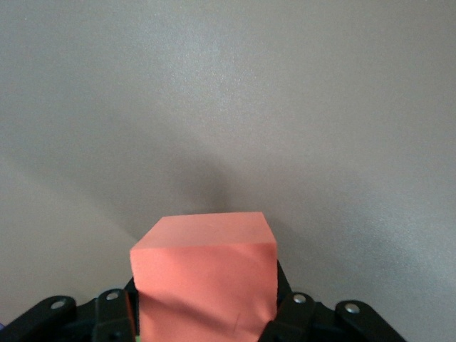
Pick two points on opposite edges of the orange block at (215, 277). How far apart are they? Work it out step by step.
Real size ≈ 6.1 cm
Edges: (133, 277), (276, 277)
Apparent size = 276 − 133 = 143 px
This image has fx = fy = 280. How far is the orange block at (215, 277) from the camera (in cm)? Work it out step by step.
Depth = focal length × real size ÷ apparent size = 280 × 6.1 ÷ 143 = 11.9 cm
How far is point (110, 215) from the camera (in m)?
0.222
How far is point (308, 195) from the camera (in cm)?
20.5
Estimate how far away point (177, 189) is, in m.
0.214
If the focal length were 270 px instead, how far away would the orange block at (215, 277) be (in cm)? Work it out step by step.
Depth = focal length × real size ÷ apparent size = 270 × 6.1 ÷ 143 = 11.5 cm
